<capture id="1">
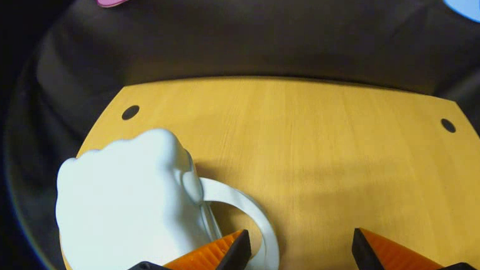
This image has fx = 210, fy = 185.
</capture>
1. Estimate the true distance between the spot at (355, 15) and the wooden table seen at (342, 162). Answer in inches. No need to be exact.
13
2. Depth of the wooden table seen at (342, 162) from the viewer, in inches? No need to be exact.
12
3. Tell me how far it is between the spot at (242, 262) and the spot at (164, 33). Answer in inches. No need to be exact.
21
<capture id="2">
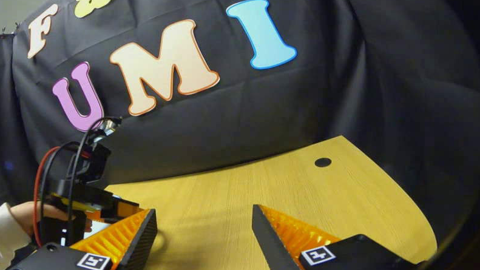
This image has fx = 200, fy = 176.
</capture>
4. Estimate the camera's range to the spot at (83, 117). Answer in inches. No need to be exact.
26
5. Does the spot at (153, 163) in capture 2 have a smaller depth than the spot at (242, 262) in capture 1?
No
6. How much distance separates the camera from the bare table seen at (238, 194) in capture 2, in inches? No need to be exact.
24
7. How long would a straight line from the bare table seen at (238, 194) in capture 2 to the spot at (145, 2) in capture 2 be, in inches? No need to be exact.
37
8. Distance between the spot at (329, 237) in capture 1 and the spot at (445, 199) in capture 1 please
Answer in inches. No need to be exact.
10
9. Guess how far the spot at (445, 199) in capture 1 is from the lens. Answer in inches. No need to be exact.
8
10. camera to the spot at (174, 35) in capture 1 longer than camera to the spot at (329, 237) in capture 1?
Yes
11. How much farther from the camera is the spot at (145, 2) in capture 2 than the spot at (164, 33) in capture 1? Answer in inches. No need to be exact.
6
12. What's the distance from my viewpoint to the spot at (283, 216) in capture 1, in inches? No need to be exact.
10
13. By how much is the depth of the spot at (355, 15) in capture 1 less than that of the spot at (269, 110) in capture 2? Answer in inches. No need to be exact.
16
